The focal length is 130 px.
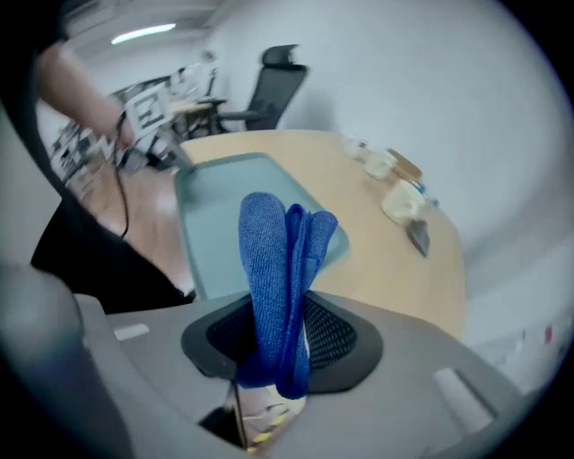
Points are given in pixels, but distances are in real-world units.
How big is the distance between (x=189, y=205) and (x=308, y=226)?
226 millimetres

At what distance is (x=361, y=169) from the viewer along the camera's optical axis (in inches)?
18.00

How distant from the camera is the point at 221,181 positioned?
27.3 centimetres

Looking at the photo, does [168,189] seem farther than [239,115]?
Yes

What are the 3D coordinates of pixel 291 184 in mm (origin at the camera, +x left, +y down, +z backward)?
(-11, -98, -309)

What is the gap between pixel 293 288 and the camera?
0.10 metres

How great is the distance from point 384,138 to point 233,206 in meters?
0.91

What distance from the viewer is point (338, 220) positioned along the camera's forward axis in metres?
0.27

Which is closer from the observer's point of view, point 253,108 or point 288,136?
point 288,136

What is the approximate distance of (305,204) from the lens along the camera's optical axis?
275 millimetres

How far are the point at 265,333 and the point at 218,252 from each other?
0.440 feet

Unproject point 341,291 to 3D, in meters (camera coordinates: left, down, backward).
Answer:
(-0.082, 0.098, -0.181)

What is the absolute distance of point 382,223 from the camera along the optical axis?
291mm

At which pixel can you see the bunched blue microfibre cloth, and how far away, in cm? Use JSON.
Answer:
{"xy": [279, 259], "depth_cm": 9.9}

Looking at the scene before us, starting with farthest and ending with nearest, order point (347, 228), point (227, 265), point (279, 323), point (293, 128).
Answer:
point (293, 128) → point (347, 228) → point (227, 265) → point (279, 323)

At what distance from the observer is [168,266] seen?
2.601 feet

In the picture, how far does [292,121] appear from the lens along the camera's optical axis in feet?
3.33

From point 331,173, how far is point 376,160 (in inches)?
7.73
